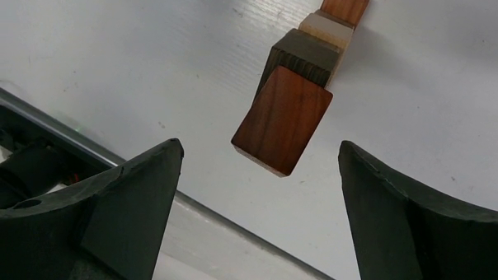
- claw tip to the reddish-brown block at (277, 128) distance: 14 millimeters
